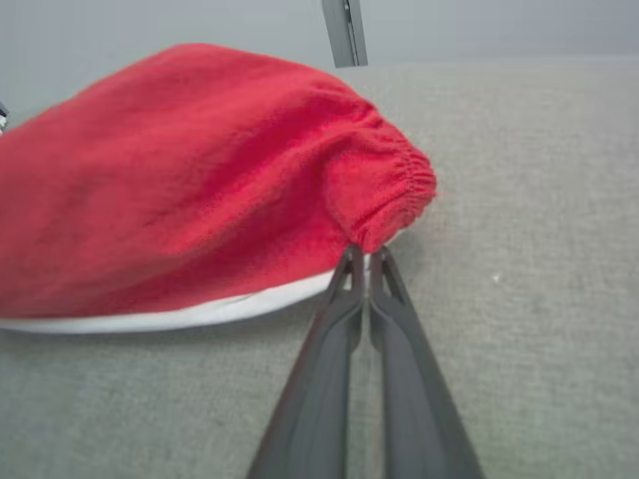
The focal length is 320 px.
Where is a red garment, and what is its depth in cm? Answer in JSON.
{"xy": [183, 191], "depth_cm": 11.4}
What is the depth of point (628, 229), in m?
0.132
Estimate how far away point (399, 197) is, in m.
0.113
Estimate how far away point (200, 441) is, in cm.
10.4
